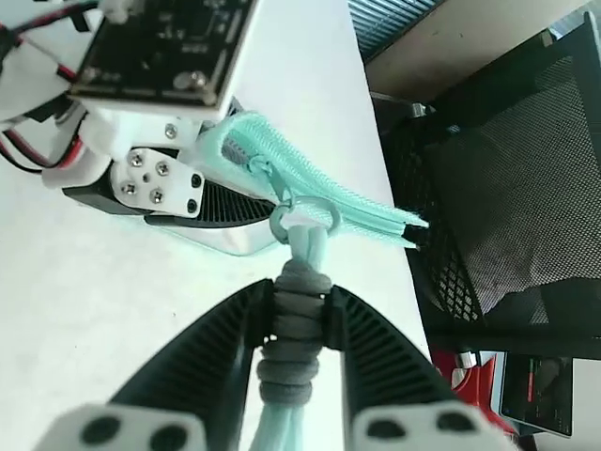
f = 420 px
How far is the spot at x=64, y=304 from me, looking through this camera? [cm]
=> I'd estimate 27.6 cm.
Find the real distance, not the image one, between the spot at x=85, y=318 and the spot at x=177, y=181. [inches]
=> Estimated: 6.6 in.
